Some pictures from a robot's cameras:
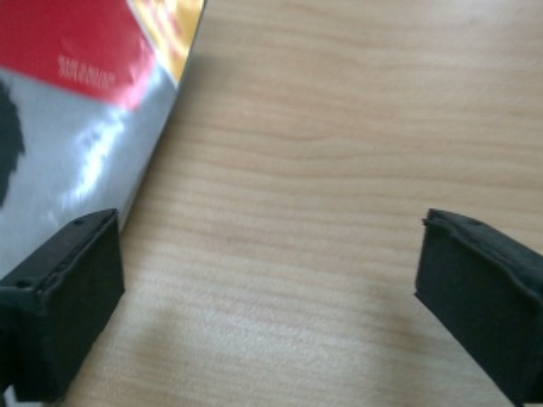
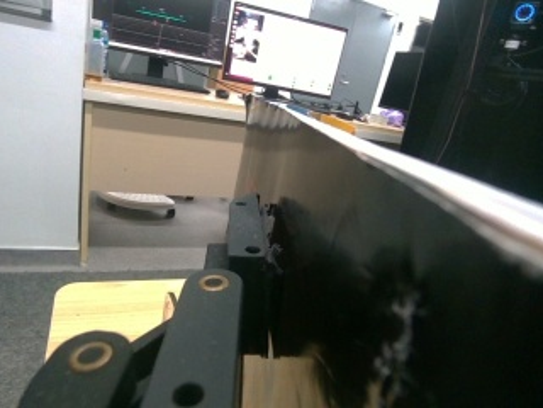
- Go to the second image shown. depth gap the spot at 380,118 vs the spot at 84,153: 26 inches
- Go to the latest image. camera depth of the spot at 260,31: 69 inches
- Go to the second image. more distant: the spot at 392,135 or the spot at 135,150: The spot at 392,135
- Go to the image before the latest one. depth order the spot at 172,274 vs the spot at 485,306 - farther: The spot at 172,274
